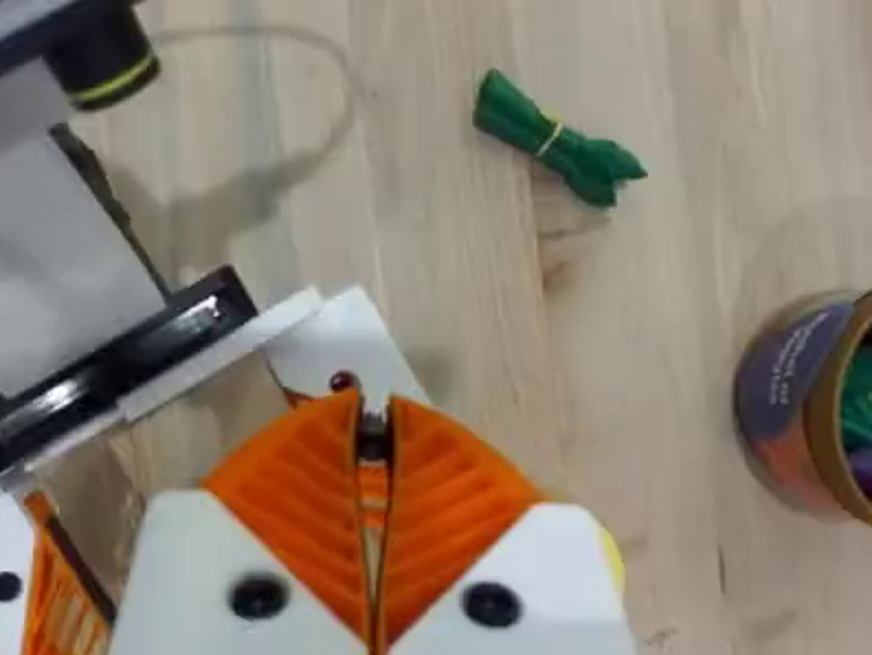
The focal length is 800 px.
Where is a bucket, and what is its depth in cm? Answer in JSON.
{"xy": [800, 392], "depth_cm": 40.8}
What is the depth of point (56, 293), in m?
0.215
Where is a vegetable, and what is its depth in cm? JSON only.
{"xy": [559, 137], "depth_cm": 43.6}
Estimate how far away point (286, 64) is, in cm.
44.0
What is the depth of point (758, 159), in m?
0.476
